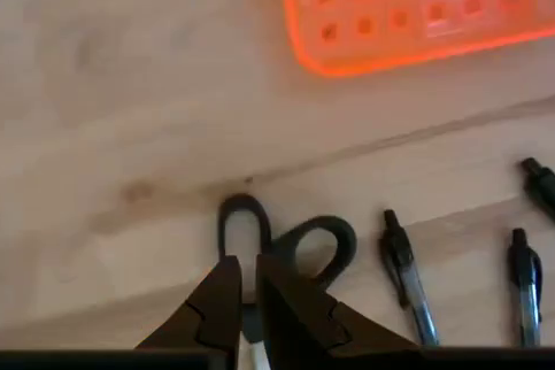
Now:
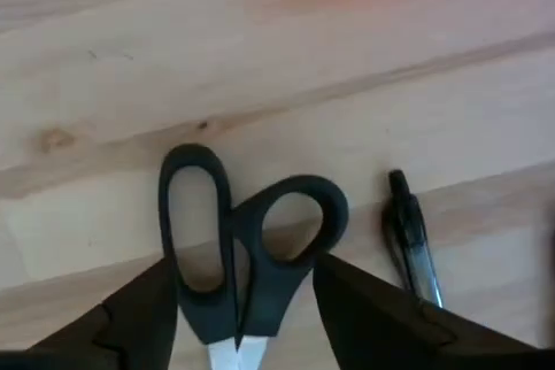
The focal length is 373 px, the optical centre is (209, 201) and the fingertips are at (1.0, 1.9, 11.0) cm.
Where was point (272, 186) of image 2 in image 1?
[302, 224]
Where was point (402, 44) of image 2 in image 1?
[392, 121]
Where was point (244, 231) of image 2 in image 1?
[283, 257]
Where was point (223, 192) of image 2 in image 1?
[265, 228]
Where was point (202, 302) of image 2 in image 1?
[249, 312]
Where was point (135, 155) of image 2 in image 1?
[198, 202]
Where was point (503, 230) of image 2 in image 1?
[469, 251]
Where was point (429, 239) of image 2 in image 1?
[415, 259]
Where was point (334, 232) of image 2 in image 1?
[346, 258]
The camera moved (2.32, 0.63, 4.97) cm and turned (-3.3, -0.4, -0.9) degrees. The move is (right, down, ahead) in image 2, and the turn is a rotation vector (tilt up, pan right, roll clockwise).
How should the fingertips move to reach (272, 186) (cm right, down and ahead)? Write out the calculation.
In image 1: (302, 224)
Lens distortion: small
Without the rotation = (302, 224) rotated by (3.3, 0.4, 0.9) degrees = (304, 204)
Shift in x = 304 - 272 = 32 px
Pixels from centre = 304 - 209 = 95 px
Depth = (focal length * move right - pixels from centre * move ahead) / shift = (373 * 2.32 - 95 * 4.97) / 32 = (865.36 - 472.15) / 32 = 393.21 / 32 = 12.3 cm
Right of the camera = (x - centre x) * depth / focal length = (272 - 209) * 12.3 / 373 = 2.1 cm
Down from the camera = (y - centre y) * depth / focal length = (186 - 201) * 12.3 / 373 = -0.5 cm
Offset = (right, down, depth) - fingertips = (2.1, -0.5, 12.3) - (1.0, 1.9, 11.0) = (1.1, -2.4, 1.3) cm
Would closing now pinch that exact spot? no
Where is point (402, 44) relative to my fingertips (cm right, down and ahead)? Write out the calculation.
In image 1: (392, 121)
Lens distortion: small
Without the rotation = (392, 121) rotated by (3.3, 0.4, 0.9) degrees = (399, 101)
Shift in y = 101 - 44 = 57 px
Pixels from centre = 101 - 201 = -100 px
Depth = (focal length * move down - pixels from centre * move ahead) / shift = (373 * 0.63 - (-100) * 4.97) / 57 = (234.99 - (-497)) / 57 = 731.99 / 57 = 12.8 cm
Right of the camera = (x - centre x) * depth / focal length = (402 - 209) * 12.8 / 373 = 6.6 cm
Down from the camera = (y - centre y) * depth / focal length = (44 - 201) * 12.8 / 373 = -5.4 cm
Offset = (right, down, depth) - fingertips = (6.6, -5.4, 12.8) - (1.0, 1.9, 11.0) = (5.6, -7.3, 1.8) cm
Would closing now pinch that exact spot? no
